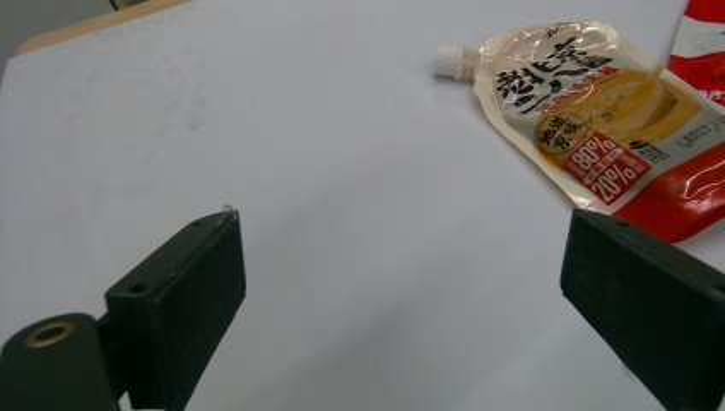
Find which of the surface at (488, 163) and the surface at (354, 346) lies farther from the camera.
surface at (488, 163)
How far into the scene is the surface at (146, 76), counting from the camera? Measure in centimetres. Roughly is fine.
28
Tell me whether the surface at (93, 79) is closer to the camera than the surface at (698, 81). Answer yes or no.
no
